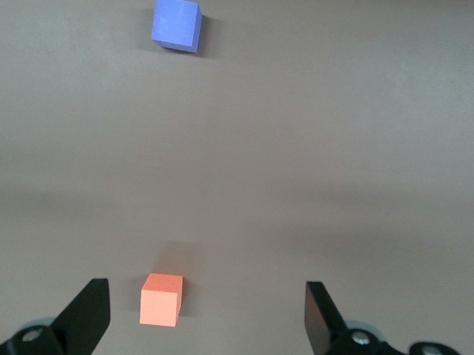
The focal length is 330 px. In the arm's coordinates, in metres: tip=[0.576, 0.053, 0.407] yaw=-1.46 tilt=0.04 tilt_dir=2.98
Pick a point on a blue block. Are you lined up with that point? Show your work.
Blue block: at (177, 17)
Where the gripper would land: (226, 163)
Gap right in the picture ~ -0.064 m
Gap up in the picture ~ 0.219 m
Picture right, in the arm's axes = (cos(yaw), sin(yaw)) = (cos(-1.46), sin(-1.46)) = (0.111, -0.994)
Picture up, in the arm's axes = (-sin(yaw), cos(yaw)) = (0.994, 0.111)
Move = gap right * picture right + gap up * picture up = -0.064 * (0.111, -0.994) + 0.219 * (0.994, 0.111) = (0.211, 0.088) m
Target = tip + move = (0.576, 0.053) + (0.211, 0.088) = (0.787, 0.141) m
Length of the move = sqrt(0.211**2 + 0.088**2) = 0.229 m
Lined up (within 0.02 m)? 0.229 >= 0.02, so no
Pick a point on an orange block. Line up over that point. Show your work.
Orange block: at (162, 289)
Where the gripper would land: (226, 163)
Gap right in the picture ~ -0.108 m
Gap up in the picture ~ -0.206 m
Picture right, in the arm's axes = (cos(yaw), sin(yaw)) = (cos(-1.46), sin(-1.46)) = (0.111, -0.994)
Picture up, in the arm's axes = (-sin(yaw), cos(yaw)) = (0.994, 0.111)
Move = gap right * picture right + gap up * picture up = -0.108 * (0.111, -0.994) + (-0.206) * (0.994, 0.111) = (-0.217, 0.084) m
Target = tip + move = (0.576, 0.053) + (-0.217, 0.084) = (0.359, 0.137) m
Length of the move = sqrt((-0.217)**2 + 0.084**2) = 0.233 m
Lined up already (within 0.02 m)? 0.233 >= 0.02, so no
